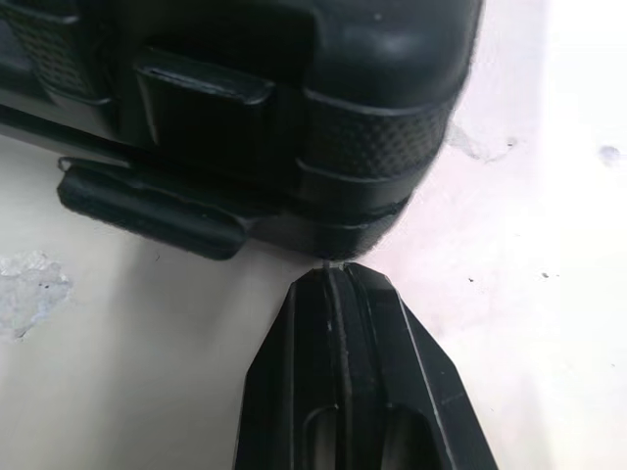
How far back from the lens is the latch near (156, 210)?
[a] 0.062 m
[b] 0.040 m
[a]
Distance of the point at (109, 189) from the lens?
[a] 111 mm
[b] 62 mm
[b]
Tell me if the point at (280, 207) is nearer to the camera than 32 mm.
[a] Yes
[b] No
[b]
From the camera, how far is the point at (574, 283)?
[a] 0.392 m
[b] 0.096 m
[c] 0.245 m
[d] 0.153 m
[b]
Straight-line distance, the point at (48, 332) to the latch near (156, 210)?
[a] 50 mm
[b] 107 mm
[a]
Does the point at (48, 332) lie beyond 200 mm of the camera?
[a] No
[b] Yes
[a]
